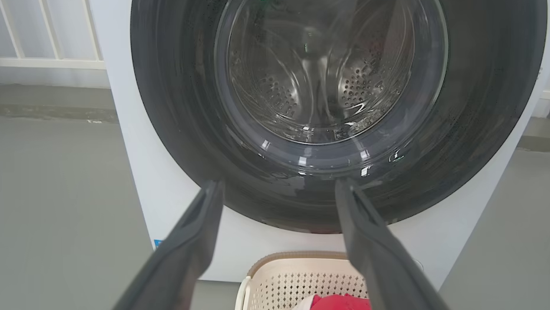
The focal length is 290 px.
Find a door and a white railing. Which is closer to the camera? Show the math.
Door: at (184, 81), depth ≈ 38.8 cm
White railing: at (7, 61), depth ≈ 126.5 cm
Depths: 38.8 < 126.5
Closer: door
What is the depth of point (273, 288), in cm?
57.2
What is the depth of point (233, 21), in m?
0.38
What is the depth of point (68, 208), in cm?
85.1
